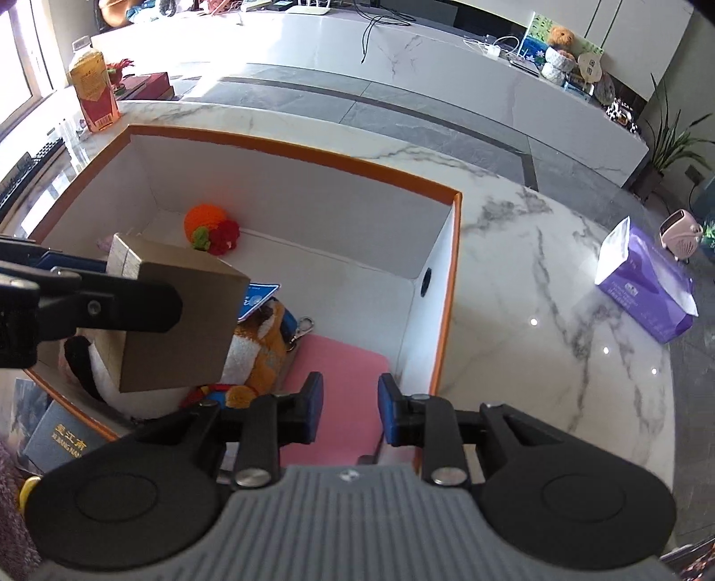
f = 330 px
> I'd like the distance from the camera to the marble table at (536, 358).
11.4 in
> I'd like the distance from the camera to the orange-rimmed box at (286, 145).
8.5 in
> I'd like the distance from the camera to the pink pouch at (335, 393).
9.6 in
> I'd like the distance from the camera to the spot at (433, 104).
51.2 in
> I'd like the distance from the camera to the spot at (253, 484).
2.1 in
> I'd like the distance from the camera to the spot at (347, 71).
52.2 in
